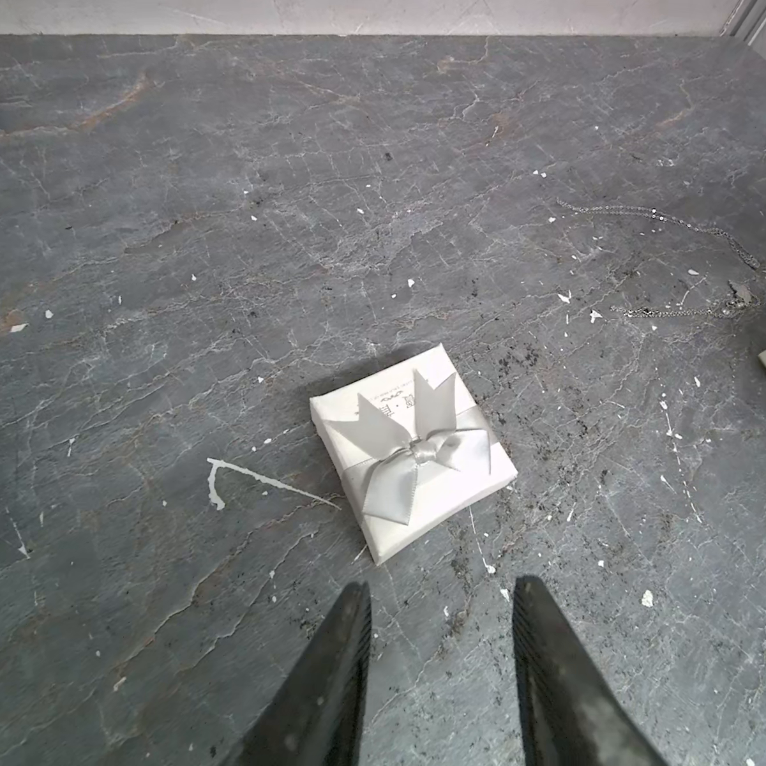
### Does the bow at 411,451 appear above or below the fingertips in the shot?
above

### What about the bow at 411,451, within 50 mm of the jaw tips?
no

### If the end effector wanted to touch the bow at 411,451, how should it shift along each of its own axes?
14 mm to the left, 29 mm down and 91 mm forward

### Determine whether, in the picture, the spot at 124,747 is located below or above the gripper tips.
below

